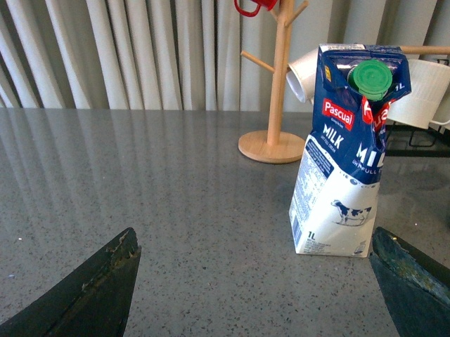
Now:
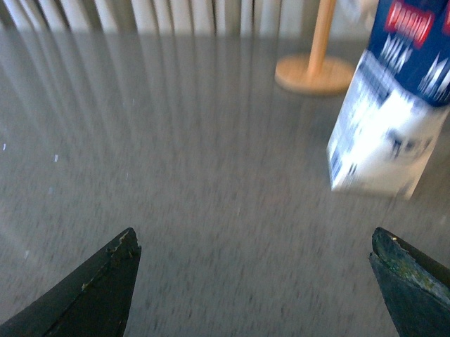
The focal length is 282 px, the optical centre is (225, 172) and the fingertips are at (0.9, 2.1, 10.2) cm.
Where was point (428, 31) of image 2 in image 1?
[352, 123]
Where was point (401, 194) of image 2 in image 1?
[356, 255]
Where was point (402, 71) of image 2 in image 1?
[339, 151]
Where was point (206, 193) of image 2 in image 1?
[176, 266]
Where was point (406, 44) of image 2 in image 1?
[338, 131]
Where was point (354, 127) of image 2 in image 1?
[307, 198]
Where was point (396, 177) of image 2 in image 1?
[349, 241]
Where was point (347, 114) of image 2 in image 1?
[301, 186]
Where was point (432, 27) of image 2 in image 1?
[354, 121]
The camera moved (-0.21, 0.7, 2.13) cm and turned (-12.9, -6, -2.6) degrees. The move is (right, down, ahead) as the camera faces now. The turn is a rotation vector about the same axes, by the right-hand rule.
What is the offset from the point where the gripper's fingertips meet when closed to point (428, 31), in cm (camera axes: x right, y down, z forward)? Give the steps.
Match in image 1: (352, 123)
Lens distortion: small
With the camera's turn undone = (352, 123) rotated by (12.9, 6, 2.6) degrees = (404, 56)
Disparity in y = 56 - 31 = 25 px
Pixels from centre = 56 - 172 = -116 px
Depth = (focal length * move down - pixels from centre * move ahead) / disparity = (282 * 0.7 - (-116) * 2.13) / 25 = (197.4 - (-247.08)) / 25 = 444.48 / 25 = 17.8 cm
Right of the camera ~ 13.0 cm
Down from the camera ~ -9.0 cm
From the fingertips = (right, down, depth) - fingertips = (13.0, -9.0, 17.8) - (0.9, 2.1, 10.2) = (12.1, -11.1, 7.6) cm
Is that point where the fingertips would close? no
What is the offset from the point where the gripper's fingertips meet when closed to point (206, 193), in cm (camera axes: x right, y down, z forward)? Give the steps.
Match in image 1: (176, 266)
Lens distortion: small
With the camera's turn undone = (176, 266) rotated by (12.9, 6, 2.6) degrees = (205, 197)
Disparity in y = 197 - 193 = 4 px, too small to triangulate
Depth by eye ~ 27.8 cm
Right of the camera = (x - centre x) * depth / focal length = (206 - 225) * 27.8 / 282 = -1.9 cm
Down from the camera = (y - centre y) * depth / focal length = (193 - 172) * 27.8 / 282 = 2.1 cm
From the fingertips = (right, down, depth) - fingertips = (-1.9, 2.1, 27.8) - (0.9, 2.1, 10.2) = (-2.8, 0.0, 17.6) cm
Is that point where the fingertips would close? no
